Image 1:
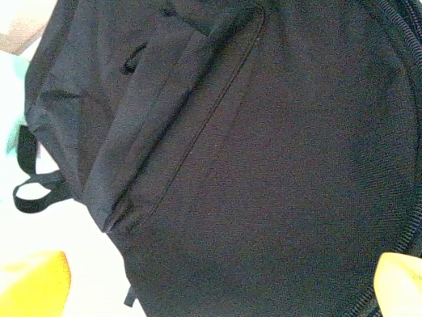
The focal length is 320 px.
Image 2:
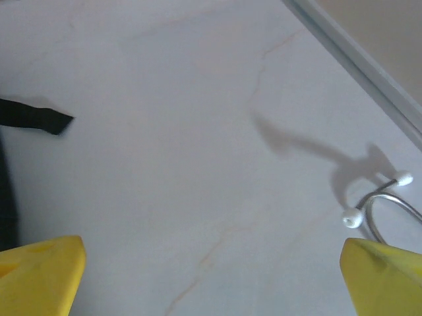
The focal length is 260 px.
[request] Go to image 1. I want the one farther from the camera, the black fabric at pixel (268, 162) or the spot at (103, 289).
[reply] the spot at (103, 289)
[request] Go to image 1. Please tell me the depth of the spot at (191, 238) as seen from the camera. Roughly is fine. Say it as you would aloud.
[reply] twenty-four centimetres
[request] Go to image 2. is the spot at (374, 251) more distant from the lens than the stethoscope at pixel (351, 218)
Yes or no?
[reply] no
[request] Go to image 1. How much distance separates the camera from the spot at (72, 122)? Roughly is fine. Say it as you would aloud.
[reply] thirty-three centimetres
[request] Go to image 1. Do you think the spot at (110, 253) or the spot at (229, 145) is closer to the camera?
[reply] the spot at (229, 145)
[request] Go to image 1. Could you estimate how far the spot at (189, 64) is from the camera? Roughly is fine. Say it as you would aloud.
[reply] twenty-four centimetres
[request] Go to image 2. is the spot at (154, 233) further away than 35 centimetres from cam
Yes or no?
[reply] no
